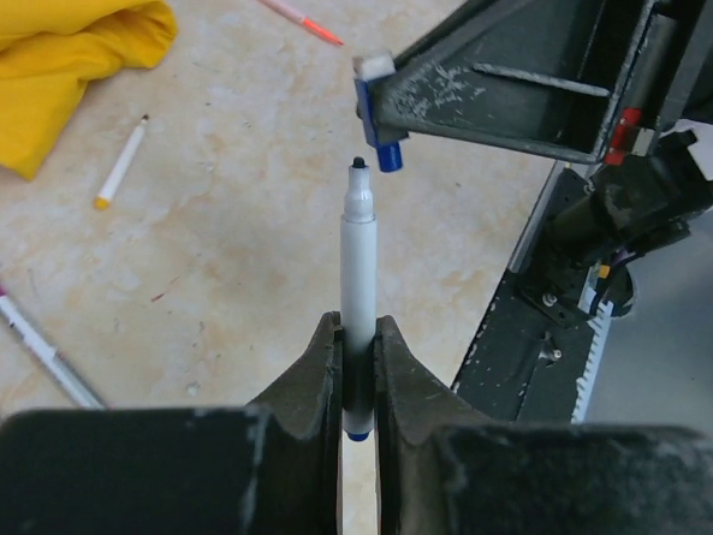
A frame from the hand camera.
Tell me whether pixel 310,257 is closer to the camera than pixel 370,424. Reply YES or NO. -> NO
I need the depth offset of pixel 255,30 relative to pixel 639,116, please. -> Something like 28.3 cm.
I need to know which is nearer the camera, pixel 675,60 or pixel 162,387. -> Pixel 675,60 is closer.
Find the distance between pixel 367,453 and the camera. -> Estimated at 34.1 cm.
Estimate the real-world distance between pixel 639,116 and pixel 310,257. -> Somewhere around 26.1 cm.
